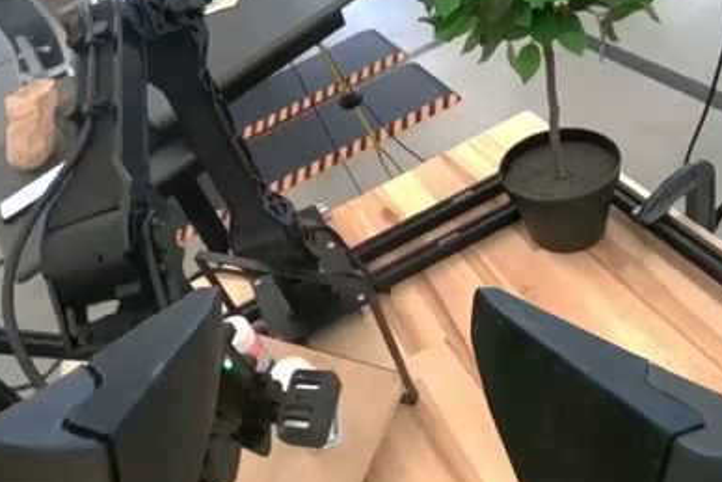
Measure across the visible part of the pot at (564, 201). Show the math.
Actual size ≈ 11.5 cm
Edges: (500, 173), (610, 200)
Size in pixels = √((610 − 500)² + (200 − 173)²) = 113 px
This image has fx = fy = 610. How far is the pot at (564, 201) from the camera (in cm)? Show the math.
Distance = focal length × actual size ÷ size in pixels = 610 × 11.5 ÷ 113 = 62.1 cm
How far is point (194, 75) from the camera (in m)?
0.540
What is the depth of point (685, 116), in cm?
201.6
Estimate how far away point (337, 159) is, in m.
2.352
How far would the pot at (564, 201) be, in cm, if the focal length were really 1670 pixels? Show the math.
Distance = focal length × actual size ÷ size in pixels = 1670 × 11.5 ÷ 113 = 170.0 cm
